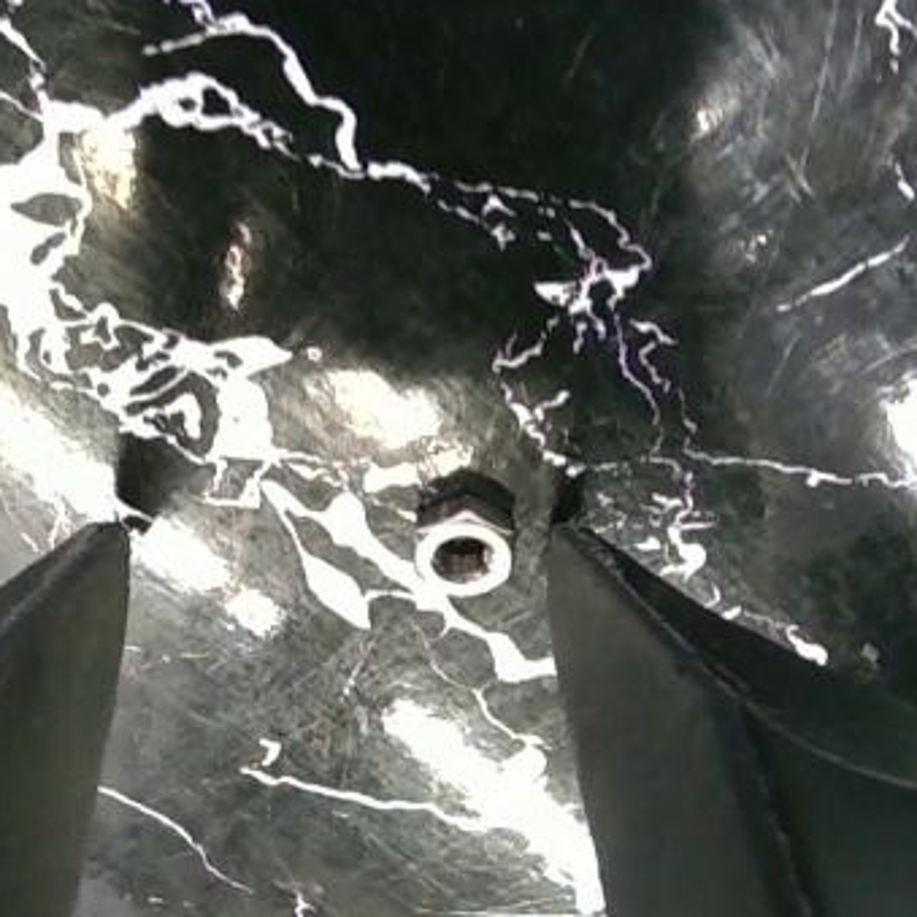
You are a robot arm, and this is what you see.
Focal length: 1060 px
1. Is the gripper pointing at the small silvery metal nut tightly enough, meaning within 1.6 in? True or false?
True
